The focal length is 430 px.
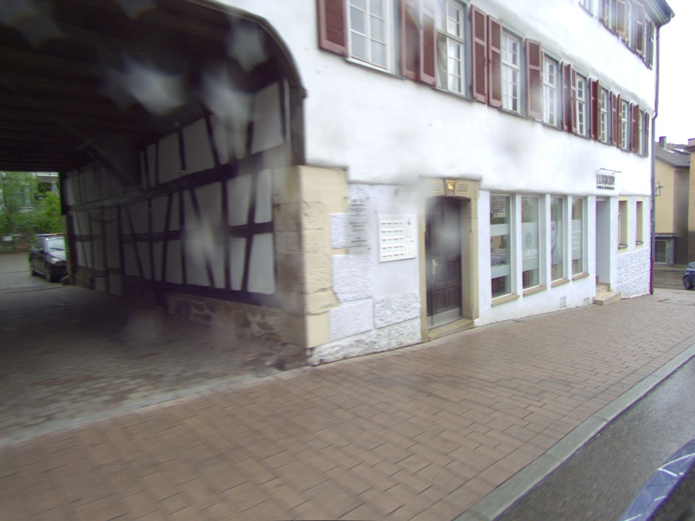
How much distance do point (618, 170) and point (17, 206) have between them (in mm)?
36537

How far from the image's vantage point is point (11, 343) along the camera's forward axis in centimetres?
610

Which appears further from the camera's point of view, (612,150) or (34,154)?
(612,150)

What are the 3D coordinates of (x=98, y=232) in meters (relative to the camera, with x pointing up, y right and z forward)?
(0.74, -6.73, 11.32)

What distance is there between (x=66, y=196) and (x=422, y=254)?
12.3 m

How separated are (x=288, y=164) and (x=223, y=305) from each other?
8.93 ft

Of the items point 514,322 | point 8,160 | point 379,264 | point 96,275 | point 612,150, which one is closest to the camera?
point 379,264

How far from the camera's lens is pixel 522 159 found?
8.90m

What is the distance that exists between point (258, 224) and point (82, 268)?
9.69m

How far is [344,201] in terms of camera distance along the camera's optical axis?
551 centimetres

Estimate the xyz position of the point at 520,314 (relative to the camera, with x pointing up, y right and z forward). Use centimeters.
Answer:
(-108, 356, 912)

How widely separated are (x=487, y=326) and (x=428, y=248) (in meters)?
1.82

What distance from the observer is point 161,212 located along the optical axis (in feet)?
27.1

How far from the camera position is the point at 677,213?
38385mm

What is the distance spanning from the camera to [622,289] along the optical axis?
14.2 metres

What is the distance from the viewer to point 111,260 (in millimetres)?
10694

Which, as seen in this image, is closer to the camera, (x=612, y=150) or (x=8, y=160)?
(x=8, y=160)

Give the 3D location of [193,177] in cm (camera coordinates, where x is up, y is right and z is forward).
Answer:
(136, -262, 723)

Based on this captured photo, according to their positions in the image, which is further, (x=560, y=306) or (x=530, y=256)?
(x=560, y=306)

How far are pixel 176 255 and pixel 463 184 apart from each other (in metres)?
5.32

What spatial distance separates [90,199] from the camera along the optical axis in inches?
461

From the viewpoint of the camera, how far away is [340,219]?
5.44m

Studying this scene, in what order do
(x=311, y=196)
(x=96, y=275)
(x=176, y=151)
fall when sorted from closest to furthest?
1. (x=311, y=196)
2. (x=176, y=151)
3. (x=96, y=275)
